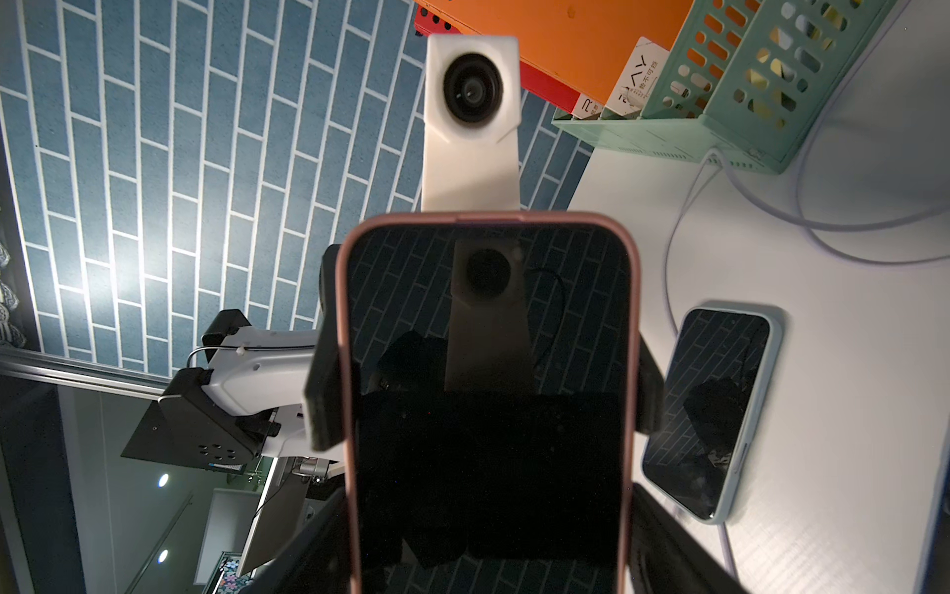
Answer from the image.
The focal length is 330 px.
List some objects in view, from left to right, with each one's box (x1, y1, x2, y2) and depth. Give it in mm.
1. green plastic basket: [553, 0, 896, 173]; 235 mm
2. white paper card: [571, 93, 603, 119]; 406 mm
3. white paper card: [605, 37, 669, 116]; 328 mm

